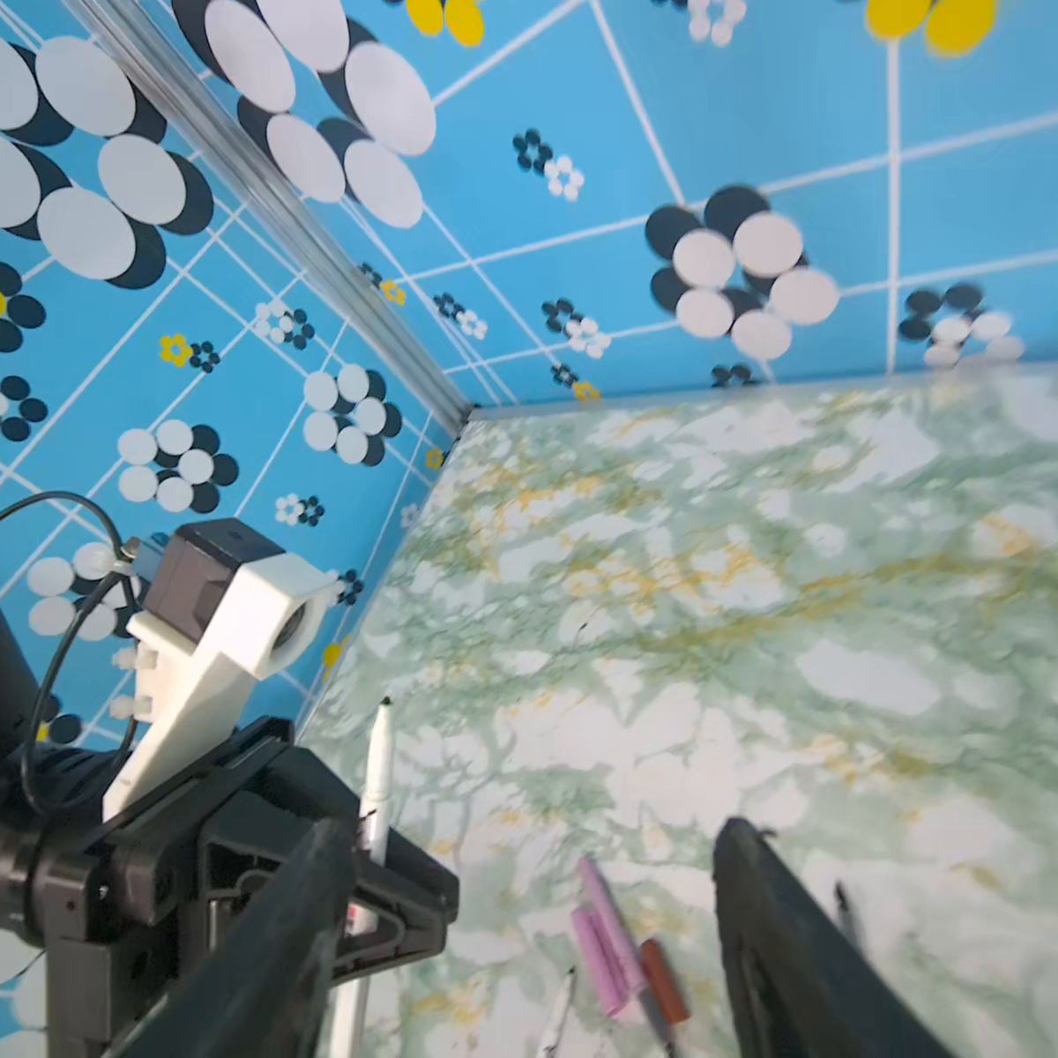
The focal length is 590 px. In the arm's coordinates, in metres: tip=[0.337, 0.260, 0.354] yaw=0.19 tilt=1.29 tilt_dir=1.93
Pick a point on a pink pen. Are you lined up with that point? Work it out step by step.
Pink pen: pixel (599, 964)
Going straight down, the gripper lands at: (860, 1038)
Offset right in the image ≈ -0.140 m
Offset up in the image ≈ 0.041 m
Image right, in the arm's axes = (cos(yaw), sin(yaw)) = (cos(0.19), sin(0.19)) = (0.982, 0.189)
Image up, in the arm's axes = (-sin(yaw), cos(yaw)) = (-0.189, 0.982)
Move = offset right × image right + offset up × image up = -0.140 × (0.982, 0.189) + 0.041 × (-0.189, 0.982) = (-0.145, 0.014) m
Goal = tip + move = (0.337, 0.260) + (-0.145, 0.014) = (0.192, 0.274) m
Length of the move = √((-0.145)² + 0.014²) = 0.146 m
Lined up (within 0.02 m)? 0.146 ≥ 0.02, so no
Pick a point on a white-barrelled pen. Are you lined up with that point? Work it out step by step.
White-barrelled pen: pixel (376, 784)
Going straight down, the gripper lands at: (860, 1038)
Offset right in the image ≈ -0.104 m
Offset up in the image ≈ 0.055 m
Image right, in the arm's axes = (cos(yaw), sin(yaw)) = (cos(0.19), sin(0.19)) = (0.982, 0.189)
Image up, in the arm's axes = (-sin(yaw), cos(yaw)) = (-0.189, 0.982)
Move = offset right × image right + offset up × image up = -0.104 × (0.982, 0.189) + 0.055 × (-0.189, 0.982) = (-0.113, 0.034) m
Goal = tip + move = (0.337, 0.260) + (-0.113, 0.034) = (0.224, 0.294) m
Length of the move = √((-0.113)² + 0.034²) = 0.118 m
Lined up (within 0.02 m)? 0.118 ≥ 0.02, so no
